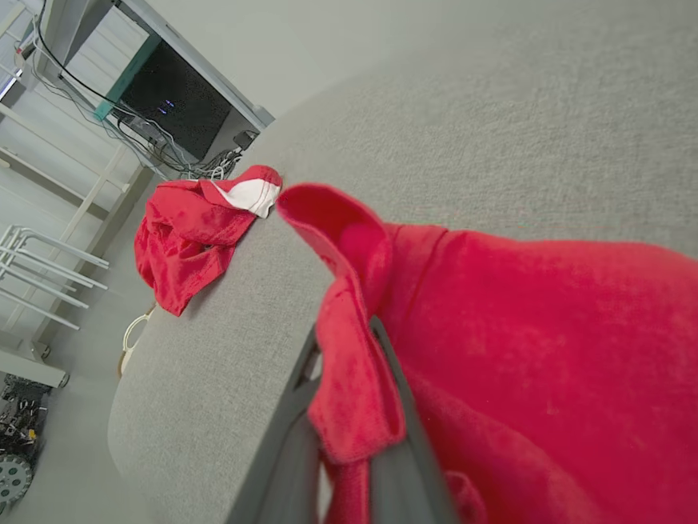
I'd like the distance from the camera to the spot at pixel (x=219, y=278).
About 37cm.
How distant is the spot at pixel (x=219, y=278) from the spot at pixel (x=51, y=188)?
That's roughly 308cm.
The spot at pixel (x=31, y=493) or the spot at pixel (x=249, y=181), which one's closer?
It's the spot at pixel (x=249, y=181).
